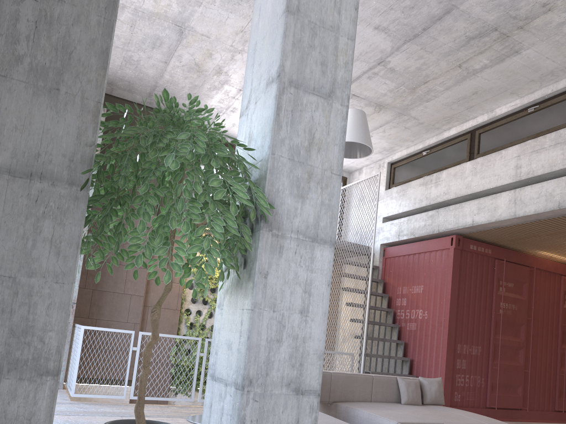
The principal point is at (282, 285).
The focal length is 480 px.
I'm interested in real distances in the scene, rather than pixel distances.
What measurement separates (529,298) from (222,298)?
27.0 feet

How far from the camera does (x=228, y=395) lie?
2.27 meters

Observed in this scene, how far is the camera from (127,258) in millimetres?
2299

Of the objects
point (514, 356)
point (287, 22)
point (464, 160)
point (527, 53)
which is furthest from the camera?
point (514, 356)

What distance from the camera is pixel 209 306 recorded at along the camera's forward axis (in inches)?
378

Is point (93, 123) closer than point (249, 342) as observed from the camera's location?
Yes

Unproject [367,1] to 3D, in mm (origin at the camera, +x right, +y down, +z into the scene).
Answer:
(983, -3311, 5653)

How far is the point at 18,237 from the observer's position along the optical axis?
177 centimetres

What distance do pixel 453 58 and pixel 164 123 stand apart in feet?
18.7

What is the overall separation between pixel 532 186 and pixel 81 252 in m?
6.72

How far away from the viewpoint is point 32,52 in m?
1.82

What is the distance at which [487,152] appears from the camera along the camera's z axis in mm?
7849

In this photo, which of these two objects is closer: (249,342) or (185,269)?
(249,342)

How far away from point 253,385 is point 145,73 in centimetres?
718

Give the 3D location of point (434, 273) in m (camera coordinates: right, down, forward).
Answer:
(2.68, -0.20, 8.59)

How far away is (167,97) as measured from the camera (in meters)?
2.23

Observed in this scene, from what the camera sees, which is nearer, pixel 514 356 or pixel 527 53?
pixel 527 53

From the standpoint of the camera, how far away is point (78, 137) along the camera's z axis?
1877 millimetres

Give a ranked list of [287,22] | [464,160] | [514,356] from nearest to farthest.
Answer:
1. [287,22]
2. [464,160]
3. [514,356]

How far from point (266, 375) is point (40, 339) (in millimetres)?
936

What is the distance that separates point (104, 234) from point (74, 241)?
0.25m

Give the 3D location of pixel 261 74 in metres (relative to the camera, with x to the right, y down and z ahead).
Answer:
(-0.11, -1.09, 2.52)

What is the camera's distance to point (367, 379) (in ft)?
19.7
